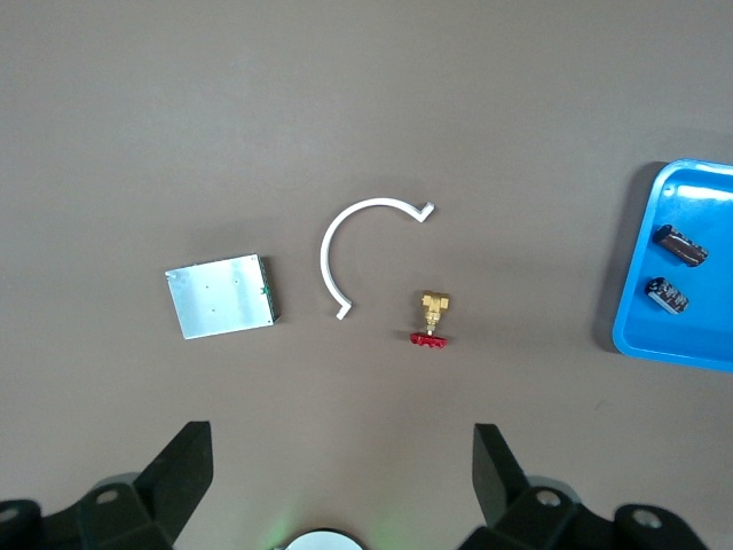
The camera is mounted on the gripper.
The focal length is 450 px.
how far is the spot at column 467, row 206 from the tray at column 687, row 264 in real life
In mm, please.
The vector from the tray at column 687, row 264 to the spot at column 467, row 206 has a length of 297 mm.

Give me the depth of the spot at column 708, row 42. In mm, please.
The camera is separated from the spot at column 708, row 42 by 542 mm.

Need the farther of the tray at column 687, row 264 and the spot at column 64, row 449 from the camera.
Depth comparison of the tray at column 687, row 264 and the spot at column 64, row 449: the farther is the spot at column 64, row 449.

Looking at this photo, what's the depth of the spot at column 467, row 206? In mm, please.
Along the camera's viewing axis, the spot at column 467, row 206 is 596 mm out.

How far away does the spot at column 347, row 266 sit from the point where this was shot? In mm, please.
The distance between the lens and the spot at column 347, row 266 is 619 mm.

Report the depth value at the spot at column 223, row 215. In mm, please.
Judging by eye, the spot at column 223, row 215 is 612 mm from the camera.

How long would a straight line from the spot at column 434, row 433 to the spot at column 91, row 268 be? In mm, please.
Between the spot at column 434, row 433 and the spot at column 91, row 268, the distance is 559 mm.

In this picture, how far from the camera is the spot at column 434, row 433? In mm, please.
Judging by eye, the spot at column 434, row 433 is 667 mm from the camera.

